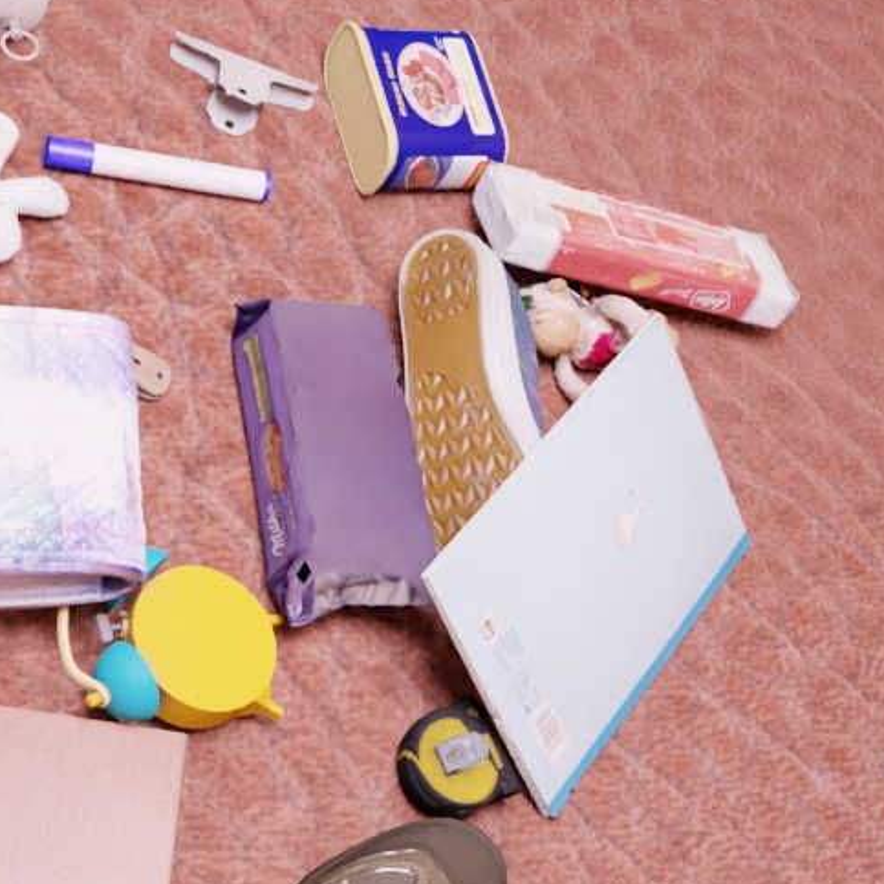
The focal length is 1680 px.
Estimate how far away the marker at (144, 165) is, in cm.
104.5
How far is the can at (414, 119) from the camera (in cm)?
111.8
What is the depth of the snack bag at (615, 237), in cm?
112.2
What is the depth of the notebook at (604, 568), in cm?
98.3
